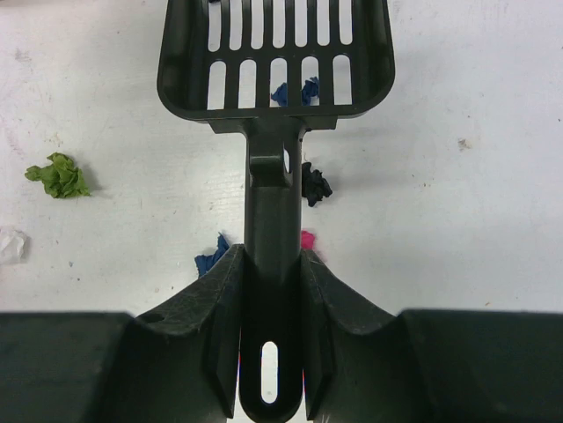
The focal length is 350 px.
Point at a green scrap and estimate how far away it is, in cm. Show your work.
Location: (63, 181)
Opposite edges: (49, 194), (73, 162)
Span in pixels = √((73 - 49)² + (194 - 162)²) = 40 px
Real span ≈ 3.9 cm
Distance from the camera = focal length × real span / span in pixels = 350 × 3.9 / 40 = 34.1 cm
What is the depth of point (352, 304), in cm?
8.4
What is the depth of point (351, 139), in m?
0.322
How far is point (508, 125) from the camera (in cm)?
30.9
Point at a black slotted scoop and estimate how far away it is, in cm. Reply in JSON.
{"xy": [265, 301], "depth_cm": 12.0}
